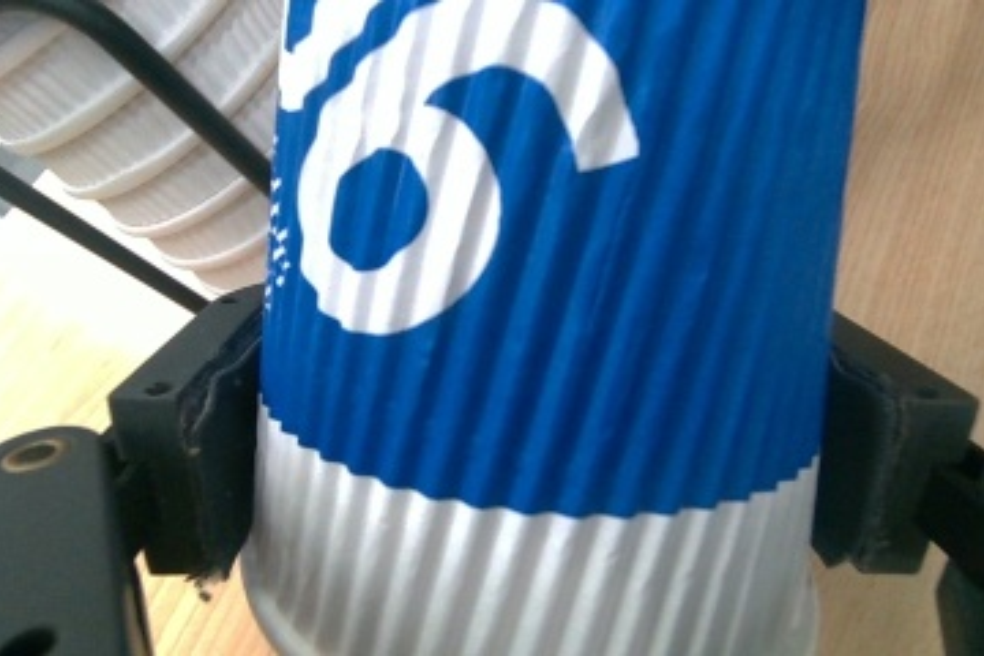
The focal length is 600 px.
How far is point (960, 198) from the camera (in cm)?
13.6
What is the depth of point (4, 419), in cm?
28.2
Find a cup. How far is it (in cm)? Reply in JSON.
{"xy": [553, 340], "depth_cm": 5.5}
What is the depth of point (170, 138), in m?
0.125
